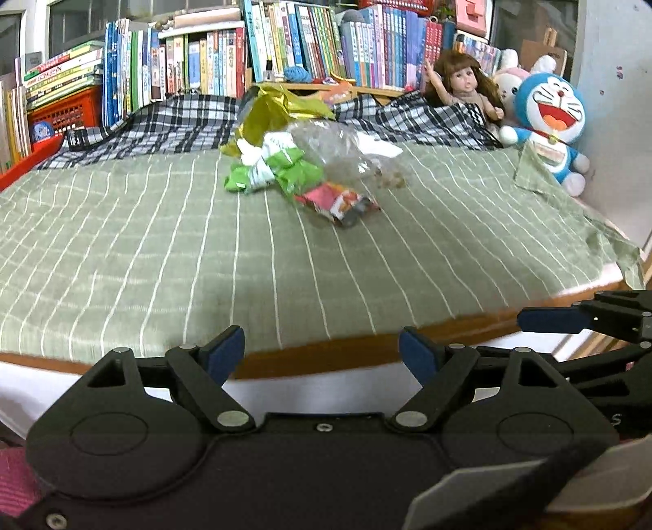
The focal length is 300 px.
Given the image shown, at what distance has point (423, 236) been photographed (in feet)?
0.907

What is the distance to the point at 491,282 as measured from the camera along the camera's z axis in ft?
0.747

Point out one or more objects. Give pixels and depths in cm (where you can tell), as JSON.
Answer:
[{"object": "green striped sheet", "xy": [163, 253], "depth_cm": 22.6}, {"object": "pale wall", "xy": [611, 122]}]

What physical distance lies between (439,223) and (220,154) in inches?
11.86

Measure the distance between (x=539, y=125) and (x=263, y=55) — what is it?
24.61 inches

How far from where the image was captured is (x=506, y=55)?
56.4cm

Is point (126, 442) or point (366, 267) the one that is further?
point (366, 267)

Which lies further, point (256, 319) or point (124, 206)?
point (124, 206)

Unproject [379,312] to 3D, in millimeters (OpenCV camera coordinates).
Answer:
(37, 37, 195)

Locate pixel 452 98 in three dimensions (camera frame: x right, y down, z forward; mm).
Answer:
(300, -371, 597)

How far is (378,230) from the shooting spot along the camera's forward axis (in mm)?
276

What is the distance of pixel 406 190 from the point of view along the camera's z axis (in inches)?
14.30

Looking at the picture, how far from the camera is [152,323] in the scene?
0.561ft

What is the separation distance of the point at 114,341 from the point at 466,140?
0.686m

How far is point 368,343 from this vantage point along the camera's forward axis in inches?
7.27

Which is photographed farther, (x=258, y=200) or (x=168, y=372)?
(x=258, y=200)

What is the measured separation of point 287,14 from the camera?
0.551 meters

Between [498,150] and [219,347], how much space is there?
60.6cm
